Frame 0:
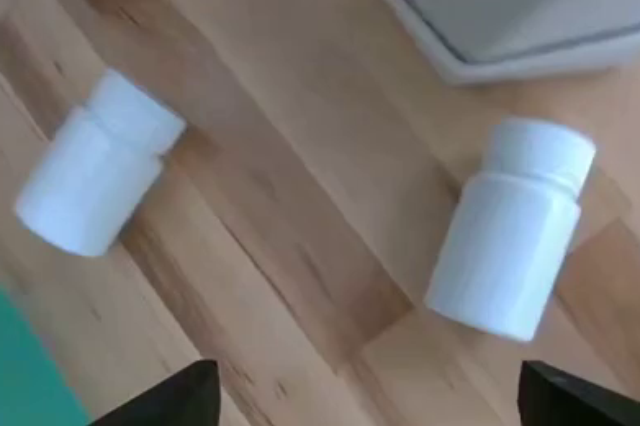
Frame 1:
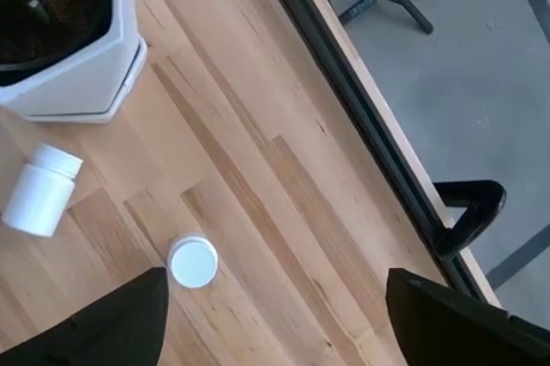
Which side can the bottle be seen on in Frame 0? right
